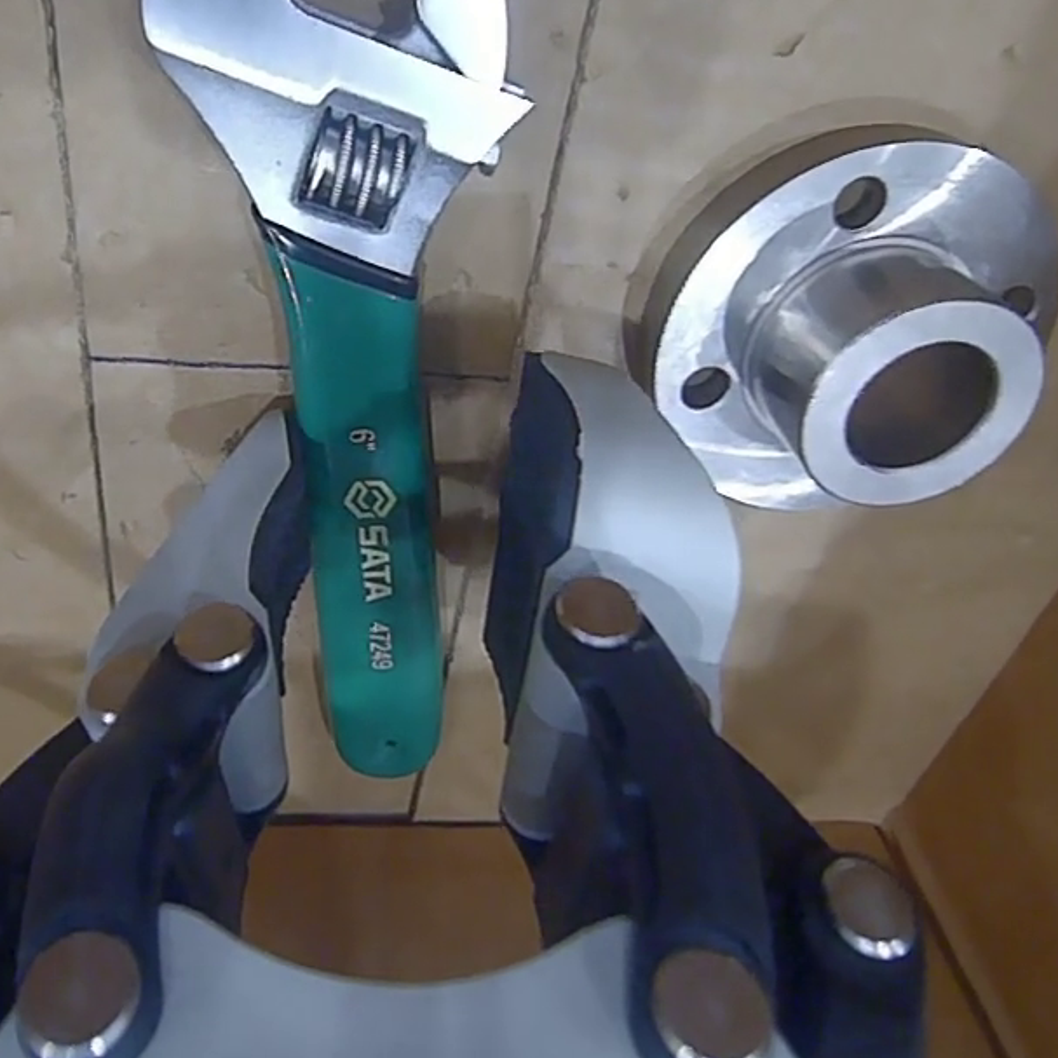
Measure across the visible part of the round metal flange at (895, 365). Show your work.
Actual span ~ 4.7 cm
Opposite edges: (755, 172), (973, 472)
Apparent span = sqrt((973 - 755)**2 + (472 - 172)**2) = 371 px
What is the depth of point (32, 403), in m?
0.118
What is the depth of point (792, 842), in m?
0.073
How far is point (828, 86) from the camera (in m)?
0.099
